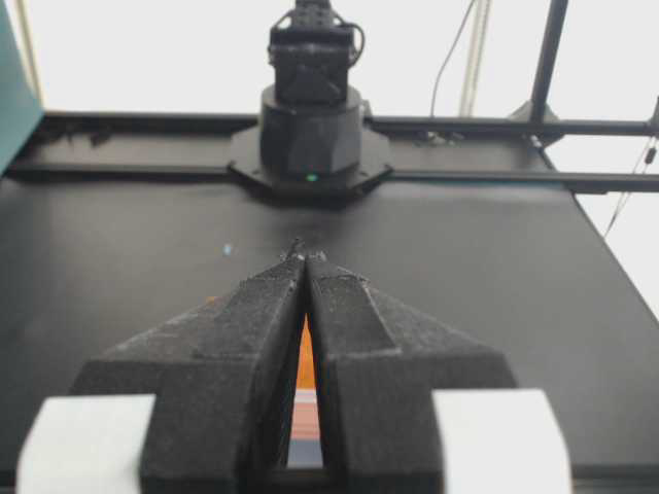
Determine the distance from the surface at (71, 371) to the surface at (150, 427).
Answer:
0.013 m
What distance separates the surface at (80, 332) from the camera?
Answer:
0.104 m
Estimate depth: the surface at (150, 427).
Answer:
0.091 m
